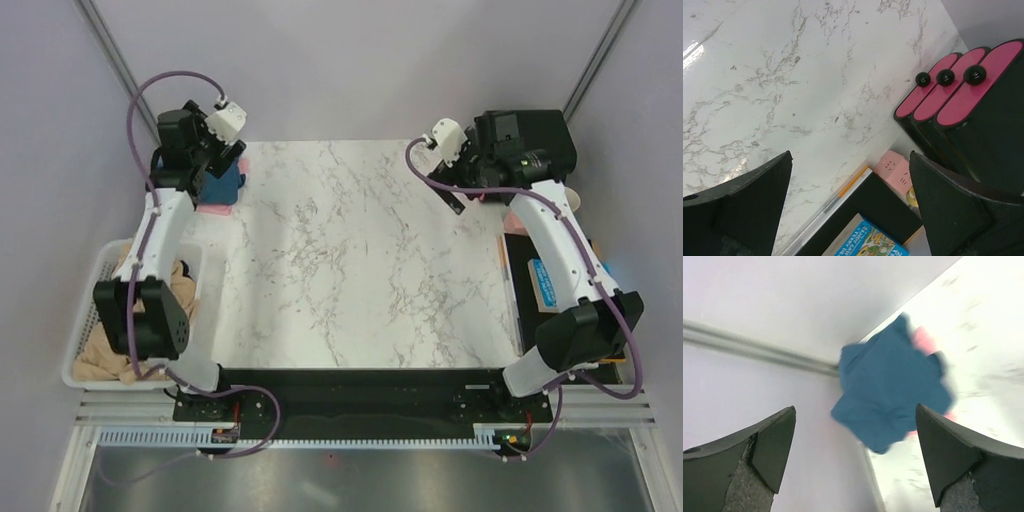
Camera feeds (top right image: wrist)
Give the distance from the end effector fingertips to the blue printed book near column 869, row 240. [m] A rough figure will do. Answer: Around 0.35 m.
